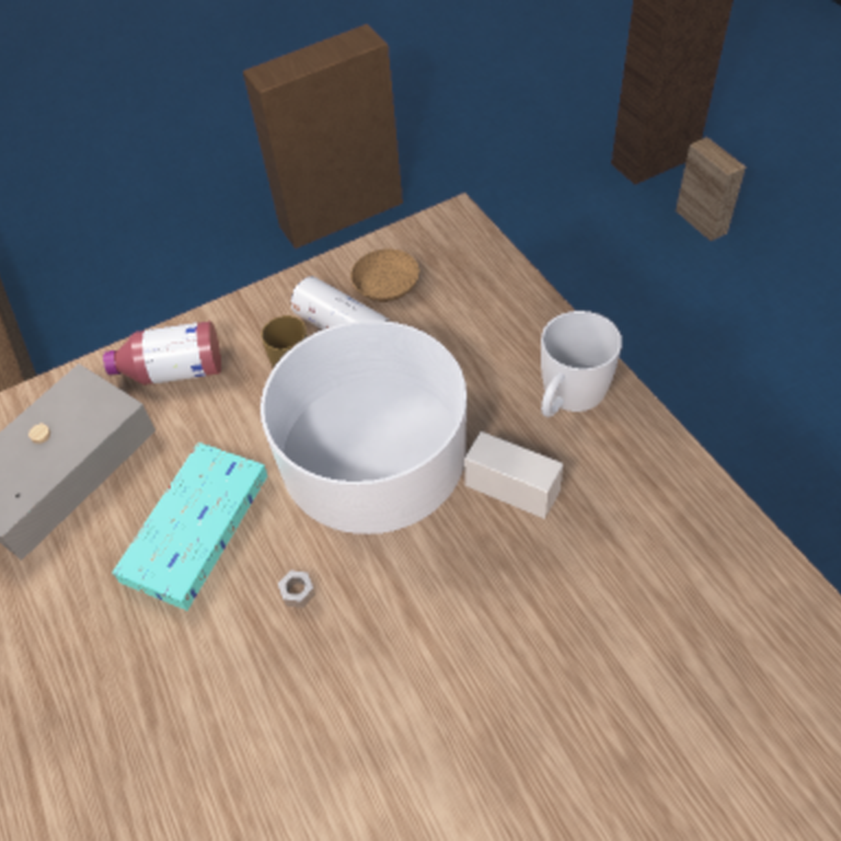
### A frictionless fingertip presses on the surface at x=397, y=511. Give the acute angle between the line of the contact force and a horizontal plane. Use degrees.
approx. 2 deg

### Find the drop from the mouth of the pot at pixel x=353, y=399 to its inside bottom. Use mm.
approx. 100 mm

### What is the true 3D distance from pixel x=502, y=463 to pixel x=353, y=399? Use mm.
approx. 219 mm

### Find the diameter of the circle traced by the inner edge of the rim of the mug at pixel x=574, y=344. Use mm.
approx. 81 mm

